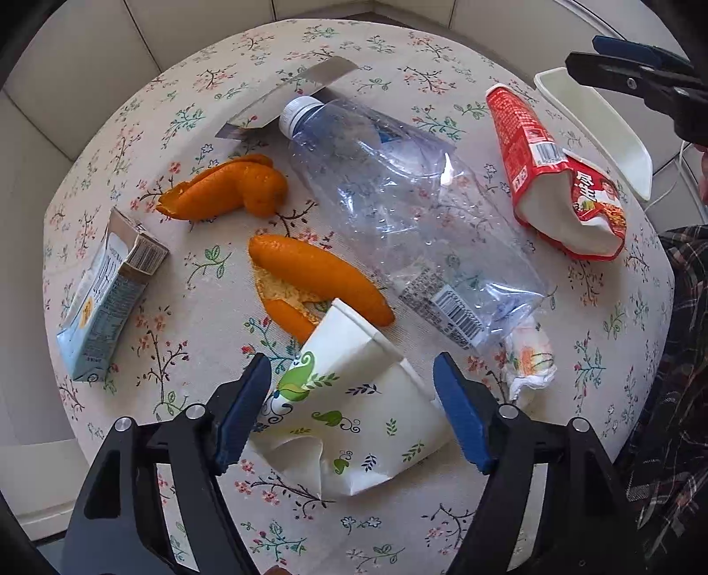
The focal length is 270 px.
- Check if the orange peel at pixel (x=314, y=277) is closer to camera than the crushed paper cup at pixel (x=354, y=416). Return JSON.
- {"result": false}
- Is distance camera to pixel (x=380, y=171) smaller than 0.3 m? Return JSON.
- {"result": true}
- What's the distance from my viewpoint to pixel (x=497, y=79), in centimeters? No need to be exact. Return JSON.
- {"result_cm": 20}
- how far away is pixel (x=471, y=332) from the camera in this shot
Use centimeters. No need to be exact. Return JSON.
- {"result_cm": 12}
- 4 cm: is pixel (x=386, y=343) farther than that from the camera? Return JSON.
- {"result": true}
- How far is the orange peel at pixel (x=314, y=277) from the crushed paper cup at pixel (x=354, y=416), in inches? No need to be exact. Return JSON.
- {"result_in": 3}
